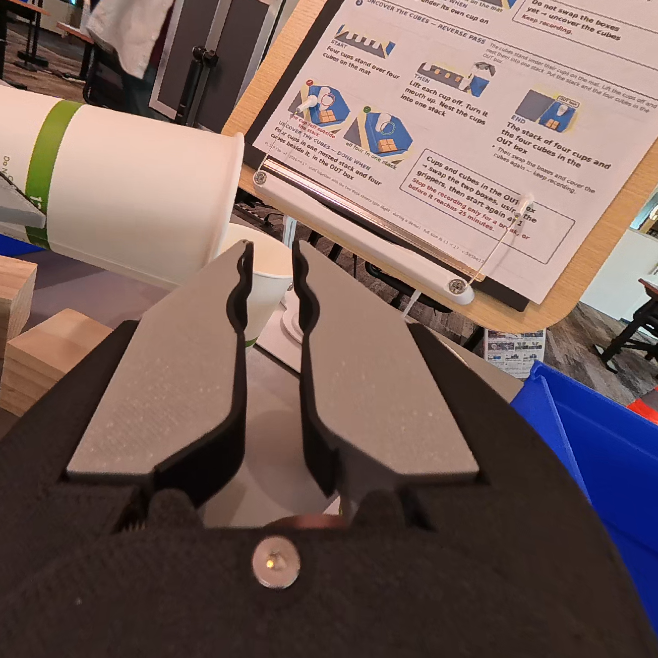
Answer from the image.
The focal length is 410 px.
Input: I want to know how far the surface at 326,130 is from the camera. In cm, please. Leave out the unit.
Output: 35.7
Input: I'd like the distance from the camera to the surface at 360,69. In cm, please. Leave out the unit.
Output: 35.3
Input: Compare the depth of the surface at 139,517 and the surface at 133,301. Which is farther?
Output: surface at 133,301
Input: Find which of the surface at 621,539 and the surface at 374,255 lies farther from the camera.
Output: surface at 621,539
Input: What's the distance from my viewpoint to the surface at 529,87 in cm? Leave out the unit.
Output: 33.2
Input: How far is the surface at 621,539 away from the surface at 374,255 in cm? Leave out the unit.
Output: 34.4
